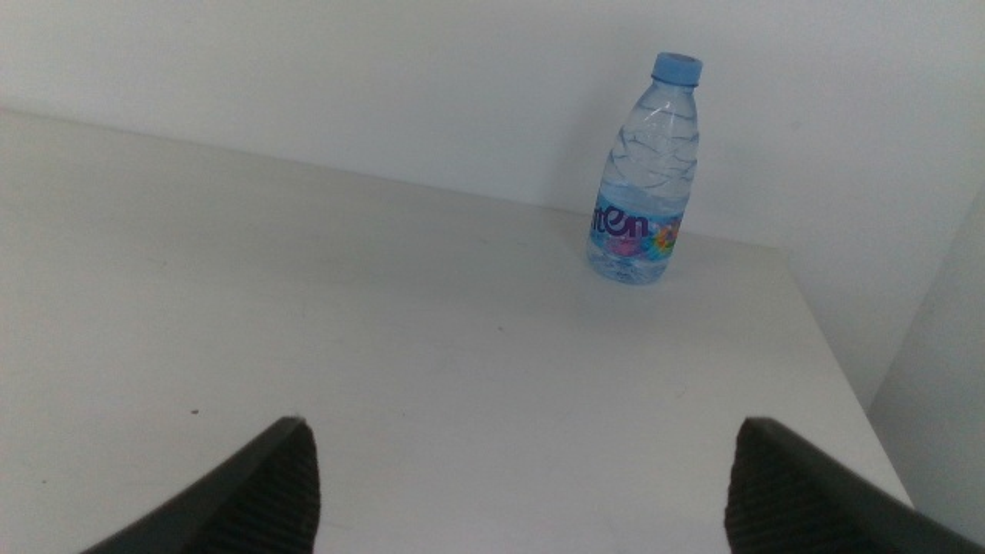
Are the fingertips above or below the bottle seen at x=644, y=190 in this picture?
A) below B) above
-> A)
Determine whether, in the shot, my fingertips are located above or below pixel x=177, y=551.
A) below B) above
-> B)
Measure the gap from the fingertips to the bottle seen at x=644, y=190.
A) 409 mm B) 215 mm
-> A)
